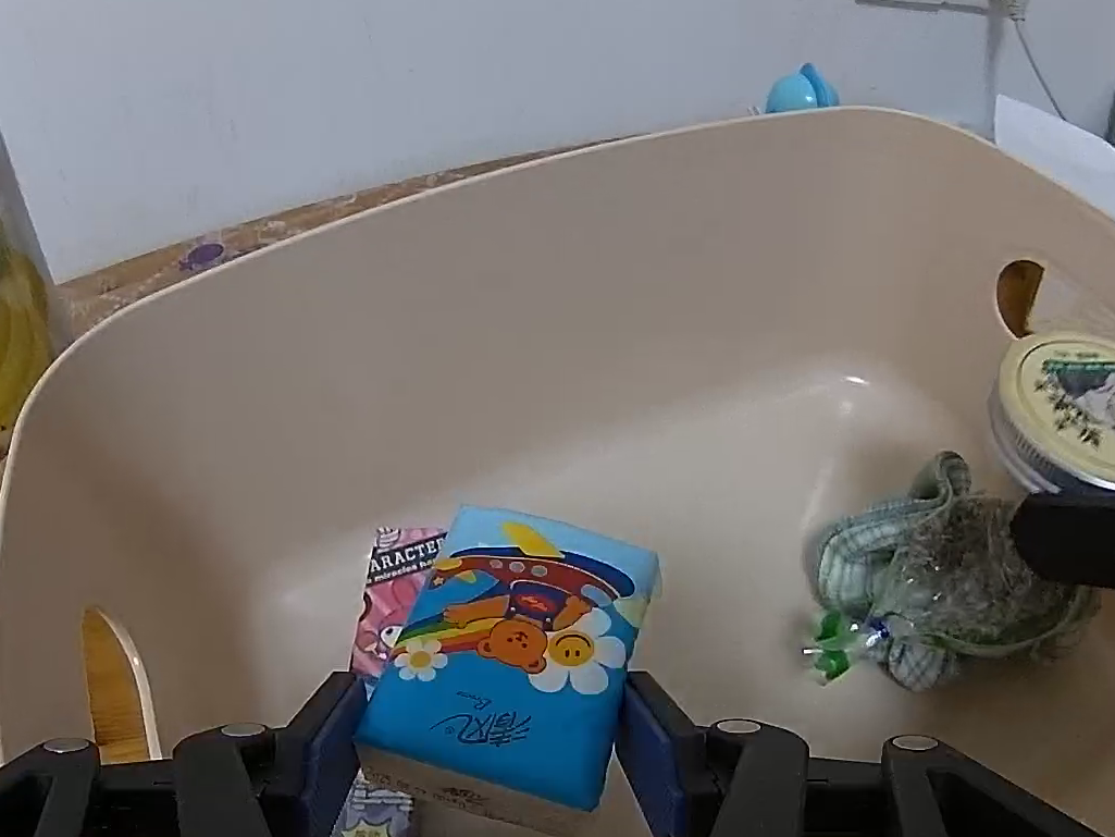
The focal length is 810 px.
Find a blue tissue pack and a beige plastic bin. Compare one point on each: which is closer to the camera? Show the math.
Blue tissue pack: at (496, 700), depth: about 13.7 cm
Beige plastic bin: at (696, 342), depth: about 27.2 cm
Comparison: 13.7 < 27.2
Closer: blue tissue pack
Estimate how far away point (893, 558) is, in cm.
22.1
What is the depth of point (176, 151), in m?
0.413
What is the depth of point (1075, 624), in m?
0.180
